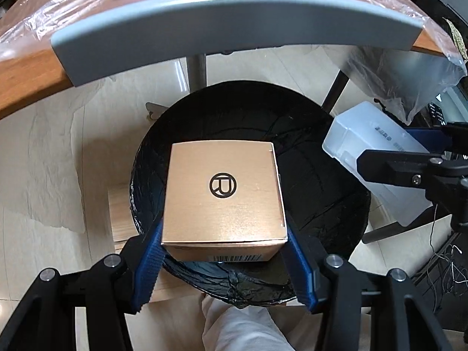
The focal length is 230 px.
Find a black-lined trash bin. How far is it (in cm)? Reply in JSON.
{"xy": [314, 156], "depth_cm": 28.2}
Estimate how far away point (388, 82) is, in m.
0.42
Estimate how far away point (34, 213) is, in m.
0.26
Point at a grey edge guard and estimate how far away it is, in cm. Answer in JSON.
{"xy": [224, 26], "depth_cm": 11.3}
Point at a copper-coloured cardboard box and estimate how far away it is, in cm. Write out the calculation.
Location: (224, 194)
Edges: (165, 201), (281, 201)
Span in the image = 281 − 165 = 116 px
True span ≈ 5.4 cm
Depth = focal length × true span / span in the image = 230 × 5.4 / 116 = 10.7 cm
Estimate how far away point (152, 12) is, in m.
0.09
